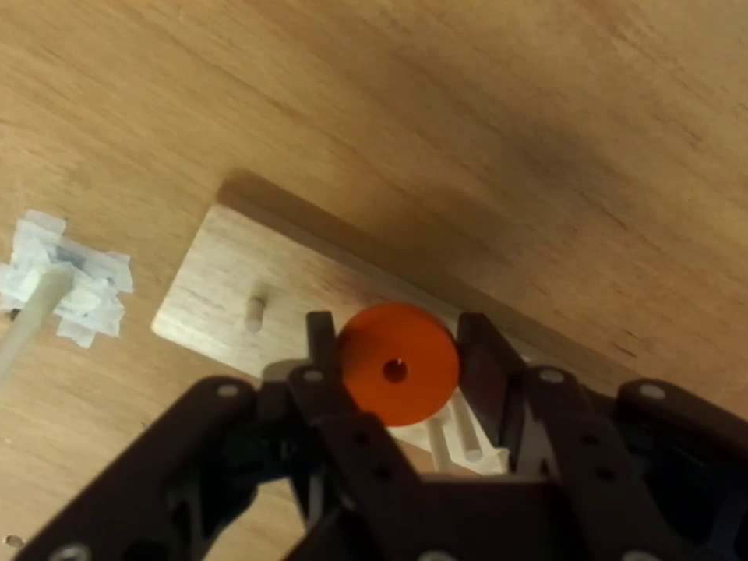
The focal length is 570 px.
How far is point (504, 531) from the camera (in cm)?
8.5
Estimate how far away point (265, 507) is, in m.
0.250
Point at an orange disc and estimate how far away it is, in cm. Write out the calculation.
Position in the image: (398, 353)
Opposite edges: (390, 303), (409, 424)
Apparent span = sqrt((409 - 390)**2 + (424 - 303)**2) = 122 px
True span ~ 3.5 cm
Distance from the camera = focal length * true span / apparent span = 570 * 3.5 / 122 = 16.4 cm
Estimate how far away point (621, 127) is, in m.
0.163
